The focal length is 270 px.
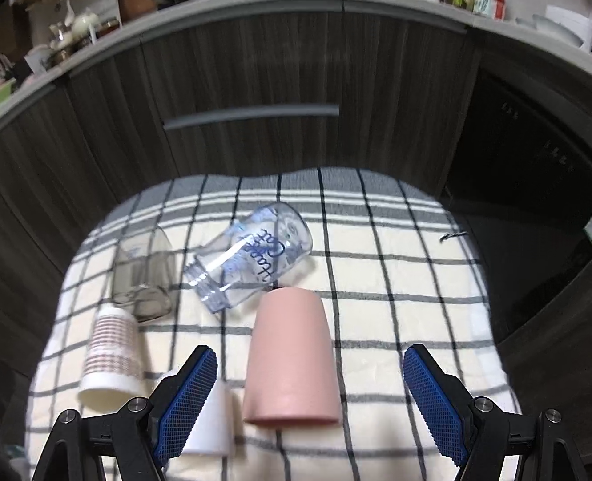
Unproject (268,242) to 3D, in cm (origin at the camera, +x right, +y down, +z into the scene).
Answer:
(-2.5, 0.2, 25.2)

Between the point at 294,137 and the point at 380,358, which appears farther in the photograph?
the point at 294,137

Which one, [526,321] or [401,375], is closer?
[401,375]

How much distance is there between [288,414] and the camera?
0.144 meters

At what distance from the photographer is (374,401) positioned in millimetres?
204

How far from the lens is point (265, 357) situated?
0.182m

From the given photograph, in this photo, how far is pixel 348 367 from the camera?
0.229m

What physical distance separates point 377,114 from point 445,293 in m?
0.697

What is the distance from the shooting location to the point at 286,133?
86.7 cm

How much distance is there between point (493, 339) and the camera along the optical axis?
0.754ft

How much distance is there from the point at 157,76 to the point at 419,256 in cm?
90.9

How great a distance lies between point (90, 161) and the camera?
34.75 inches

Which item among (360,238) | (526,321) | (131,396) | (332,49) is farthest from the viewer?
(332,49)

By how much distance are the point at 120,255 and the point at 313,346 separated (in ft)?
0.816

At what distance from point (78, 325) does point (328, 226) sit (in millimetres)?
363

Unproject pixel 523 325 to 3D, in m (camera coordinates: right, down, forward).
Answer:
(0.521, 0.177, 0.442)

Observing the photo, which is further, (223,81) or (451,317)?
(223,81)

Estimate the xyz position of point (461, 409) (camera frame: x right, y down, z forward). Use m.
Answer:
(0.051, 0.051, 0.061)

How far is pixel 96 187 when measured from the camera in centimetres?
94.5

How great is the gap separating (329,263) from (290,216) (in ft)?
0.259

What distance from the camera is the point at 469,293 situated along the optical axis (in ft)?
0.886

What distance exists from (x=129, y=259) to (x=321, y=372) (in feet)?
0.820

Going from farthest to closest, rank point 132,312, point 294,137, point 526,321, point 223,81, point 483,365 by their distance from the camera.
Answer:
point 294,137
point 223,81
point 526,321
point 132,312
point 483,365
